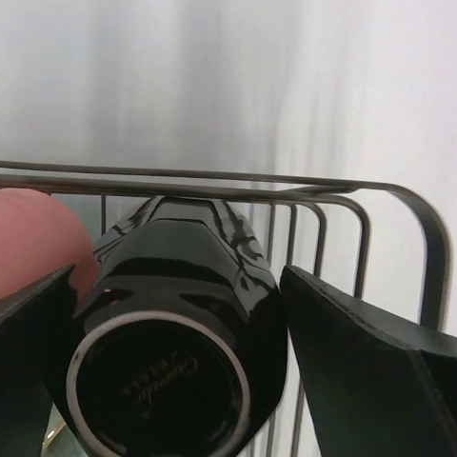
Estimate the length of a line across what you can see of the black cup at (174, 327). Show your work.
Physical size ≈ 6.1 cm
Edges: (71, 327), (286, 327)
Size in pixels = 286 - 71 = 215 px
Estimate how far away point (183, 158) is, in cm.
21.3
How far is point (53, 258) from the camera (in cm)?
13.7
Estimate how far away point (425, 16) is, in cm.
19.6
